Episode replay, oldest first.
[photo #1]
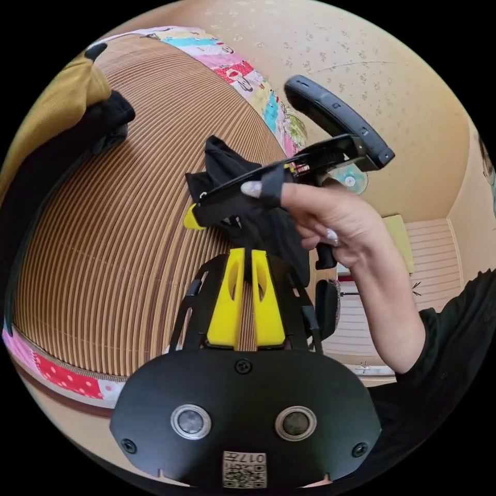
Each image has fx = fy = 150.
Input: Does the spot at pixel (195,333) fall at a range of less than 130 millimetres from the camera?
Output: Yes.
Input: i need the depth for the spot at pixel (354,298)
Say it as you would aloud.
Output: One thousand nine hundred sixty-eight millimetres.
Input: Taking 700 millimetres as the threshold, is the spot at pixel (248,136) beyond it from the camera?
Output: No.
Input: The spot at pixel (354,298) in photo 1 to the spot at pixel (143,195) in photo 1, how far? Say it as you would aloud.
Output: Two thousand seven hundred fourteen millimetres.
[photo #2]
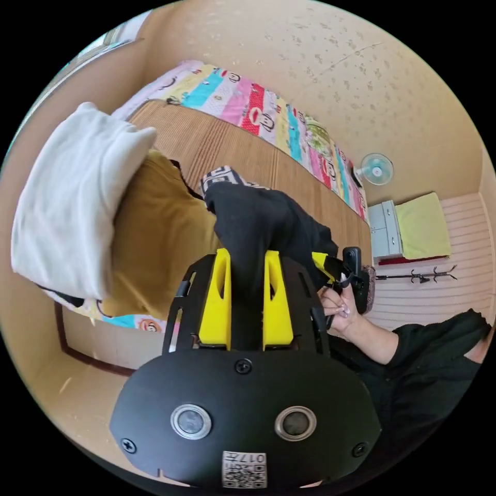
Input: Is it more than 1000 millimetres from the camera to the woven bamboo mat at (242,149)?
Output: No.
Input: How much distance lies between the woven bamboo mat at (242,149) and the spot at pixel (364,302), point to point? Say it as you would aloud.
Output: One thousand three hundred fifteen millimetres.
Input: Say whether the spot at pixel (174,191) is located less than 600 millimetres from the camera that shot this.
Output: Yes.
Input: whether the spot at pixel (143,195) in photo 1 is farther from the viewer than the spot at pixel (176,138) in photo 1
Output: No.
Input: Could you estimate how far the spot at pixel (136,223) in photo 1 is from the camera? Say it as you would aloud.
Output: One hundred forty-five millimetres.
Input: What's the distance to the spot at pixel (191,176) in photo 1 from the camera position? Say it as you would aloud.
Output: Two hundred millimetres.
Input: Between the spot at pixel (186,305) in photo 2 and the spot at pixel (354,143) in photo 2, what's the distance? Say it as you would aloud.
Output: One thousand nine hundred seventeen millimetres.
